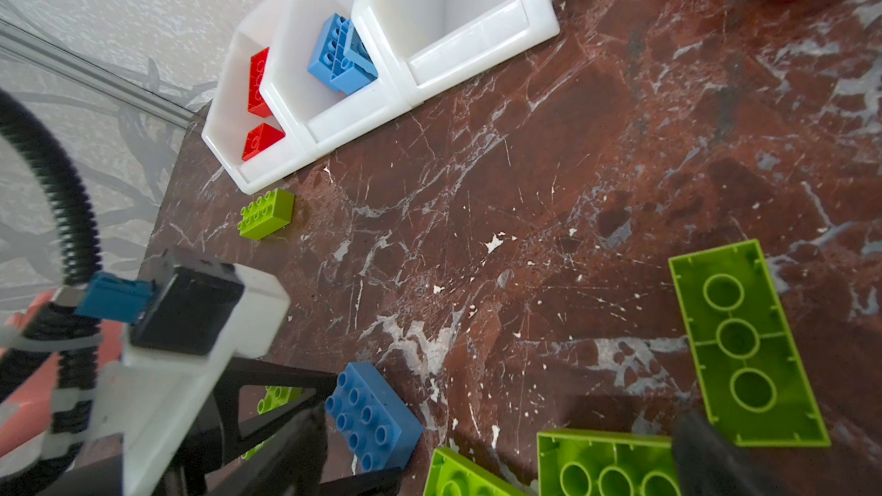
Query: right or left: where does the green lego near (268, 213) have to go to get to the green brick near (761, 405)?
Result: right
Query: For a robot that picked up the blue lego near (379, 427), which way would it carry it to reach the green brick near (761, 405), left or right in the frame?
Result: right
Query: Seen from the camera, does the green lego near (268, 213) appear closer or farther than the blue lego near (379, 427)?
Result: farther
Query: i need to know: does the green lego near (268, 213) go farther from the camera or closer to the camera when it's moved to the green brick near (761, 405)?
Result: closer
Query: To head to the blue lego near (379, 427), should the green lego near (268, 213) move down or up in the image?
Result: down
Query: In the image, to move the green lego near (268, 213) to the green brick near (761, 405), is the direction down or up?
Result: down
